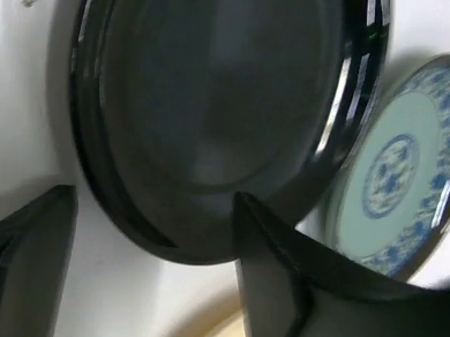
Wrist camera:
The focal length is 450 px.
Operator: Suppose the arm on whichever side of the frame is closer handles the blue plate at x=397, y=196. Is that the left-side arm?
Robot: No
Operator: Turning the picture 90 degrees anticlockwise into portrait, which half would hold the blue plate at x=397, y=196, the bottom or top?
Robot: Top
